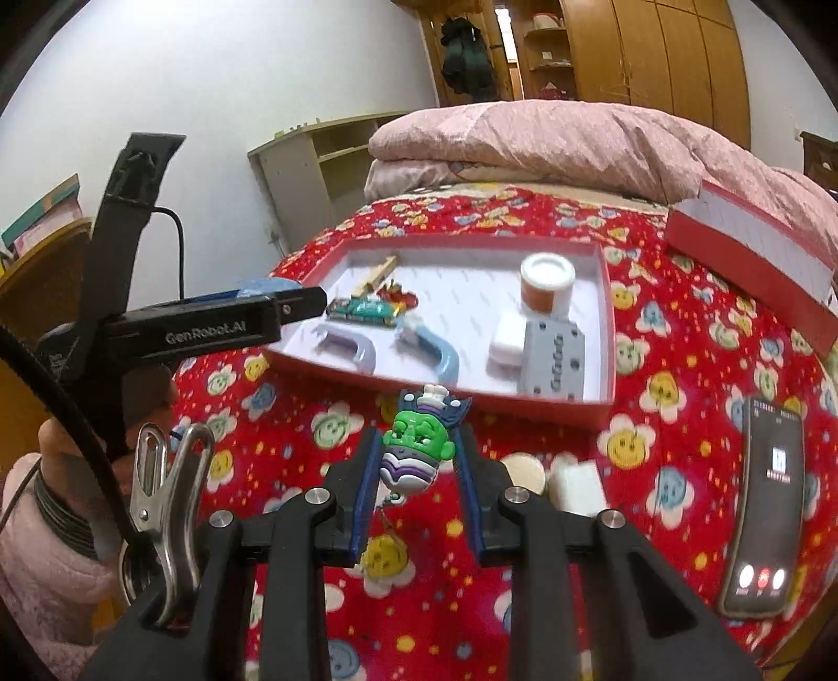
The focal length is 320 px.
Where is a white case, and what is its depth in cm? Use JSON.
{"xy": [506, 343], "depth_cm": 21.2}
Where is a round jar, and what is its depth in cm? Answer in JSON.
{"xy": [546, 279], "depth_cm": 20.9}
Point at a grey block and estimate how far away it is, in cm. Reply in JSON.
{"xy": [552, 361], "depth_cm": 19.4}
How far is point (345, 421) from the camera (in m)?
0.223
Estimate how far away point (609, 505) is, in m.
0.143
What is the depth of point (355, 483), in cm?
8.4
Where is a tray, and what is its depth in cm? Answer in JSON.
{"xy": [607, 314], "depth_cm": 20.7}
